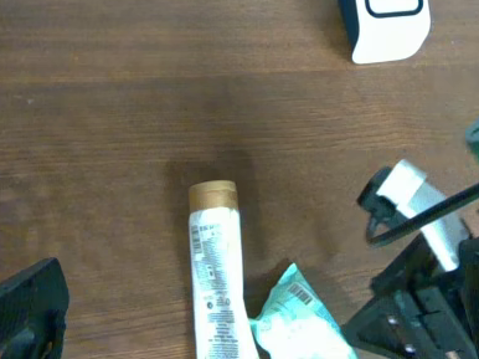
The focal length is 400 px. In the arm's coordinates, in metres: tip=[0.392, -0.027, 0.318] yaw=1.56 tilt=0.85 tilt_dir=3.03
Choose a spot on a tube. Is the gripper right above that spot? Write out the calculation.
Tube: pixel (223, 336)
Going straight down, the gripper lands at: (230, 293)
Offset right in the image ~ -0.004 m
Offset up in the image ~ -0.035 m
Image right, in the arm's axes = (cos(yaw), sin(yaw)) = (cos(1.56), sin(1.56)) = (0.011, 1.000)
Image up, in the arm's axes = (-sin(yaw), cos(yaw)) = (-1.000, 0.011)
Move = offset right * image right + offset up * image up = -0.004 * (0.011, 1.000) + (-0.035) * (-1.000, 0.011) = (0.035, -0.004) m
New position = tip + move = (0.392, -0.027) + (0.035, -0.004) = (0.427, -0.031) m
Length of the move = sqrt(0.035**2 + (-0.004)**2) = 0.035 m
Lined up (within 0.02 m)? 0.035 >= 0.02, so no
